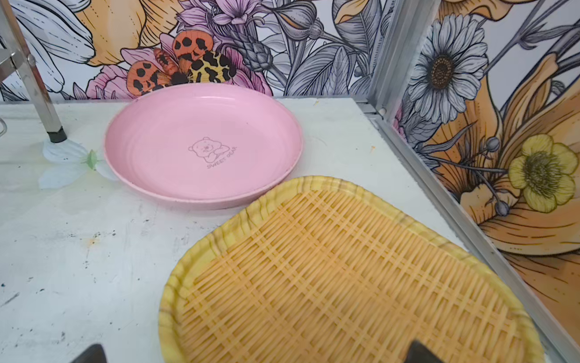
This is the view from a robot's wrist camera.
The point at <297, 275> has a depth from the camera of 21.4 centimetres.
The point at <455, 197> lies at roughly 39.5 centimetres from the camera.
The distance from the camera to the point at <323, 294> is 21.0 centimetres.
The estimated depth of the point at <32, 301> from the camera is 17.8 centimetres.
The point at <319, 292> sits 21.0 centimetres from the camera.
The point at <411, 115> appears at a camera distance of 46.7 centimetres.
